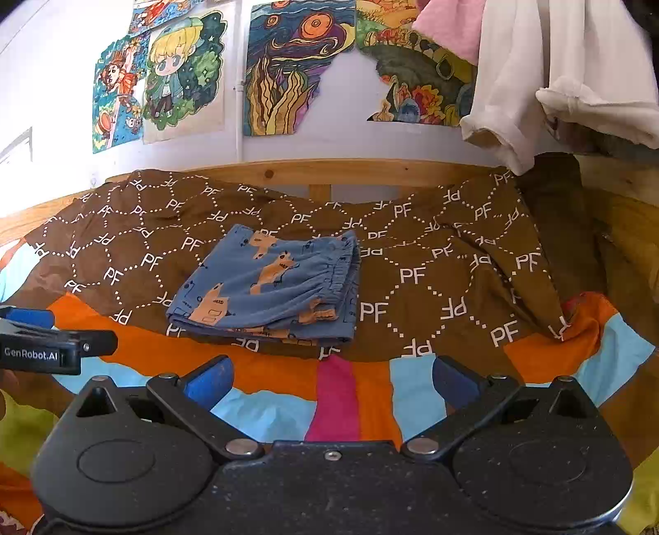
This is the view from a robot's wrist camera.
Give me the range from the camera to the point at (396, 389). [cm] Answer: Maybe 26.8 centimetres.
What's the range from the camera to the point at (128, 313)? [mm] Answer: Roughly 355 millimetres from the viewpoint.
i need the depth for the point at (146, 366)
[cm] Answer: That's 29.4 centimetres.
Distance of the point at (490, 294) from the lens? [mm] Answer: About 322 millimetres.
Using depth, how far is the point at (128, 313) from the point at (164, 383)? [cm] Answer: It's about 36.0 centimetres.
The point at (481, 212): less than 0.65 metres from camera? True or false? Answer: true
